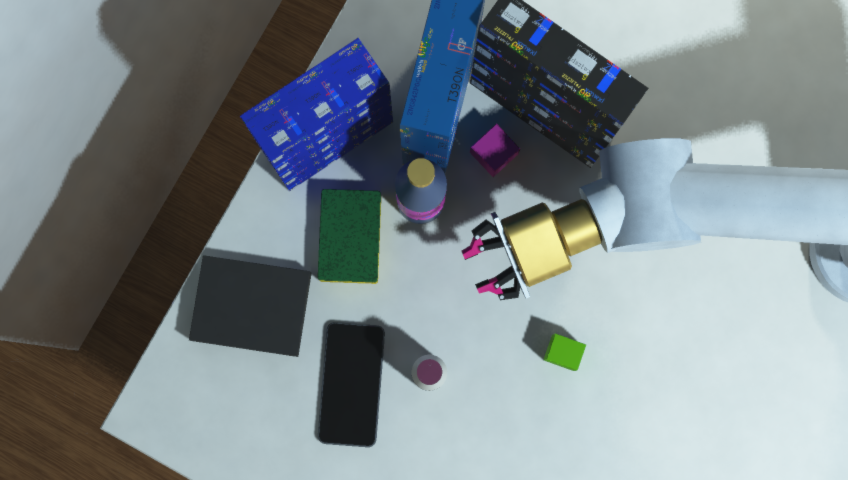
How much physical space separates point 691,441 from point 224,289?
60.3cm

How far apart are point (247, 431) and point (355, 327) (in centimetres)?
18.4

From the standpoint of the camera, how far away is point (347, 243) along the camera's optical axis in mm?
1786

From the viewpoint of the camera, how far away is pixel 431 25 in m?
1.566

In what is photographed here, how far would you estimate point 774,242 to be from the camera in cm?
181.6

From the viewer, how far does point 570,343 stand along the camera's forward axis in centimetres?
175.6

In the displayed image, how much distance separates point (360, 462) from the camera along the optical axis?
1785 millimetres

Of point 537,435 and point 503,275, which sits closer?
point 503,275

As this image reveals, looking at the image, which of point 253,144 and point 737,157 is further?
point 253,144

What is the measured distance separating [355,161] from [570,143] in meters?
0.270

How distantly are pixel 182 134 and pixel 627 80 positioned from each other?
124.5 cm

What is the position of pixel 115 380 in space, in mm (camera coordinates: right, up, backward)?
(-575, -262, -2711)

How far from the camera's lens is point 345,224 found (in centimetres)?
178.9

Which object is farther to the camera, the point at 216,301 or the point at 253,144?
the point at 253,144

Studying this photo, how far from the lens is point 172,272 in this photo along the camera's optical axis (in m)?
2.733

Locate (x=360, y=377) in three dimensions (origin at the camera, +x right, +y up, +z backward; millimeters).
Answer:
(-78, -169, -1788)

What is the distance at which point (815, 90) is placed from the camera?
183.7 centimetres
